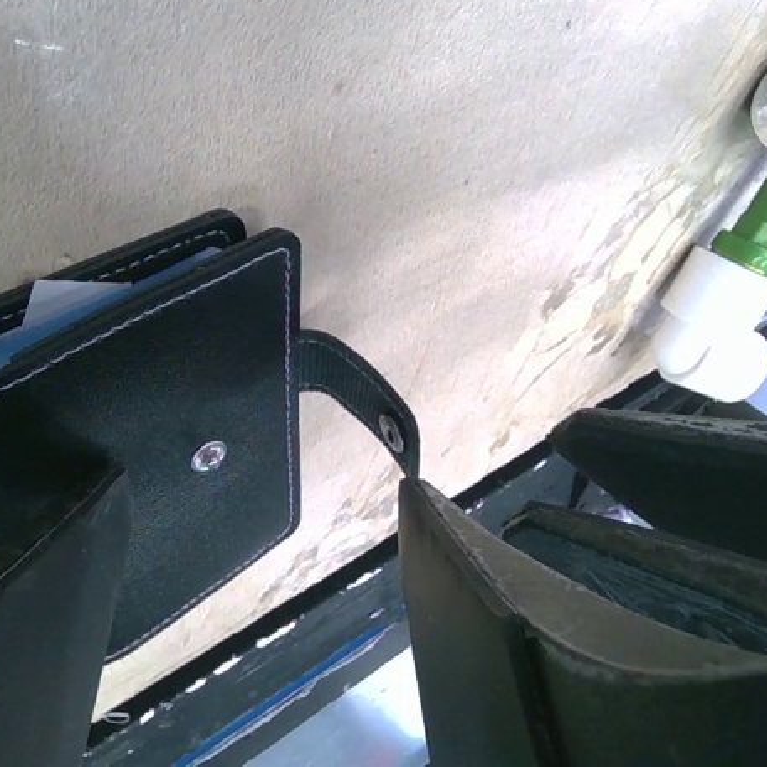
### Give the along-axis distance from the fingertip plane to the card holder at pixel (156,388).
About 0.4 in, forward only.

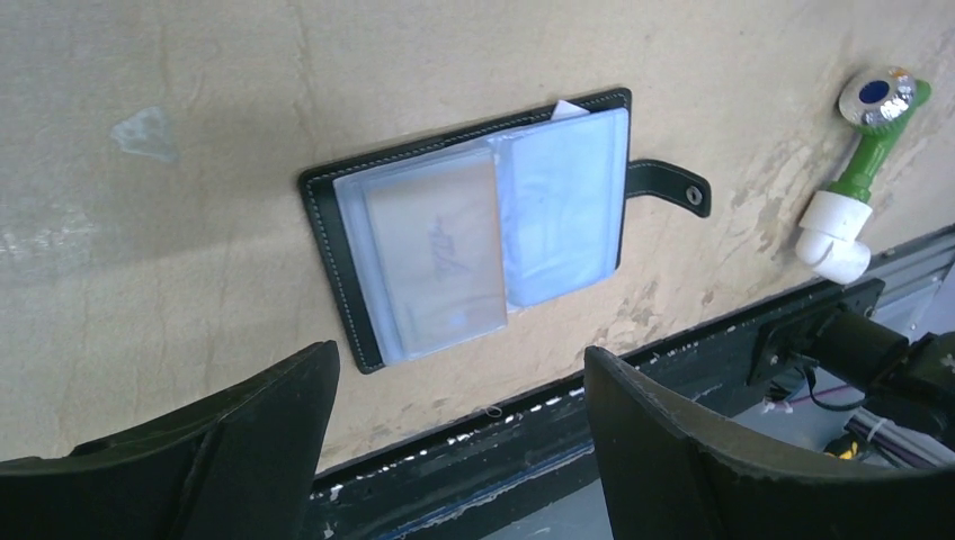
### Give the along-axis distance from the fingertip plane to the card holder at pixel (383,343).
About 1.7 in, forward only.

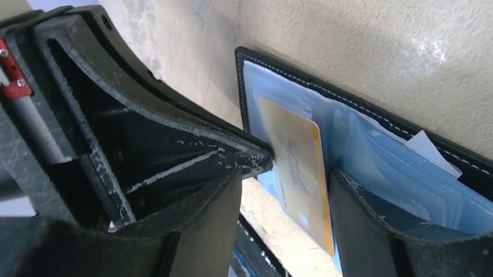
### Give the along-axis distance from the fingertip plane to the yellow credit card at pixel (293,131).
About 0.7 in, forward only.

